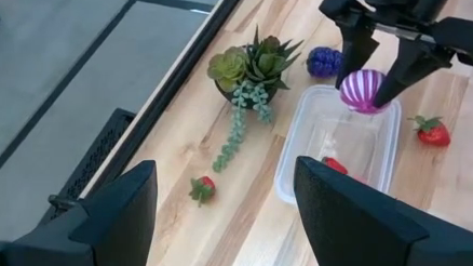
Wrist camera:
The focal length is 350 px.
[request] If the red strawberry at (x=433, y=134) started tipping sideways toward the pink ball at (x=359, y=87), which side of the red strawberry at (x=433, y=134), left or right as the camera sees it, would need a brace?
[reply] left
[request] Approaching the succulent at (x=229, y=62) to sweep it over to the pink ball at (x=359, y=87): come at it from the right or left, in camera terms?
[reply] left
